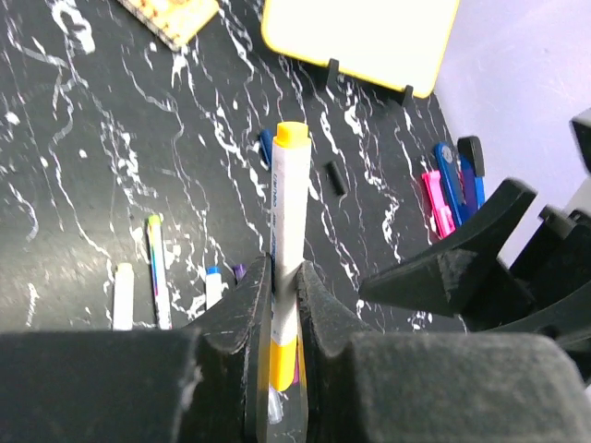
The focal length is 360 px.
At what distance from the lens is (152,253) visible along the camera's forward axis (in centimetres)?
28.3

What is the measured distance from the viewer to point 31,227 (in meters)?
0.248

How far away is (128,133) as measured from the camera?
0.300m

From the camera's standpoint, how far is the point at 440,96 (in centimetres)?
64.4

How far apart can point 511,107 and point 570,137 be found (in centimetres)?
9.7

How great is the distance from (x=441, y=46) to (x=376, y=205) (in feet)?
0.857

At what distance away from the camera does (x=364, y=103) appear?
1.626ft

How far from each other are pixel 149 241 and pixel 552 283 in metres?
0.273

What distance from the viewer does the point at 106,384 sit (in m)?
0.031

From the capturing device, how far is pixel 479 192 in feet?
1.765

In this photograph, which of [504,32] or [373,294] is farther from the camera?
[504,32]

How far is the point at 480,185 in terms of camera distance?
539mm

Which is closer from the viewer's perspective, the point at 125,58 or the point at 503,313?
the point at 503,313

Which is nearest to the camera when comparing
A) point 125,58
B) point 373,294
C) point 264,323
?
point 264,323

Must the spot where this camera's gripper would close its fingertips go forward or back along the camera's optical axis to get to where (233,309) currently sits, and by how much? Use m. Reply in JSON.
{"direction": "back", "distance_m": 0.058}

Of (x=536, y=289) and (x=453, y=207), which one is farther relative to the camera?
(x=453, y=207)

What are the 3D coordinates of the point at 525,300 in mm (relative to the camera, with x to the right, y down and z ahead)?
(135, 44, 204)

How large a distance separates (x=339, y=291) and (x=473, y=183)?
293 millimetres

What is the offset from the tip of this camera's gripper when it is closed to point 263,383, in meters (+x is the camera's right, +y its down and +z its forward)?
(-0.005, 0.026, -0.047)

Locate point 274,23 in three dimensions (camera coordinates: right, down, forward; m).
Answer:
(-0.015, -0.206, 0.371)

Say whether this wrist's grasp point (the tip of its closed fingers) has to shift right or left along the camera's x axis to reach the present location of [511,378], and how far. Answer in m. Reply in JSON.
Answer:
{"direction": "right", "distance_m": 0.021}

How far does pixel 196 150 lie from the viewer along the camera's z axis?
333 mm

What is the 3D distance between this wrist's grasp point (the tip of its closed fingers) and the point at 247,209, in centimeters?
20.8

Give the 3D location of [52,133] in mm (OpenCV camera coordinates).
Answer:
(-177, -68, 267)

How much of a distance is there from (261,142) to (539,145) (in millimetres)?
465

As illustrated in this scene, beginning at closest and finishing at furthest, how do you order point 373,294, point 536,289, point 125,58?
point 536,289, point 373,294, point 125,58

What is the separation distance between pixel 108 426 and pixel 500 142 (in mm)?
702
